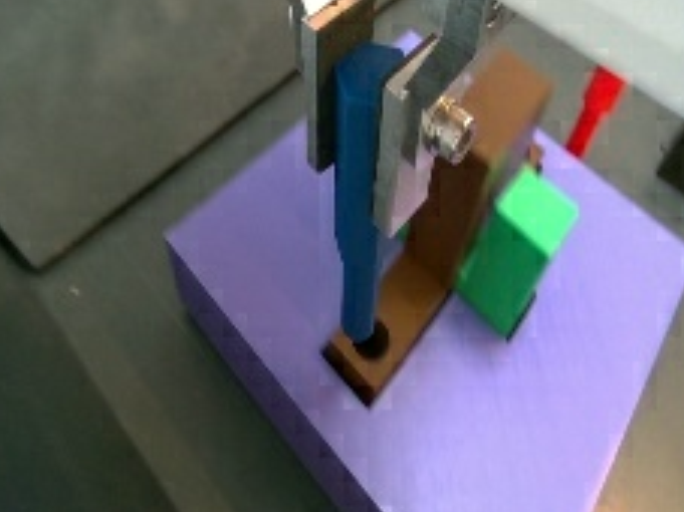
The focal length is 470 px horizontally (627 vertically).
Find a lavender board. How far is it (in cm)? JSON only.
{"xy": [477, 477], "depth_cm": 21.7}
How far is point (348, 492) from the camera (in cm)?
22.9
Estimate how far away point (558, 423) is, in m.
0.23
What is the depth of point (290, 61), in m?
0.41
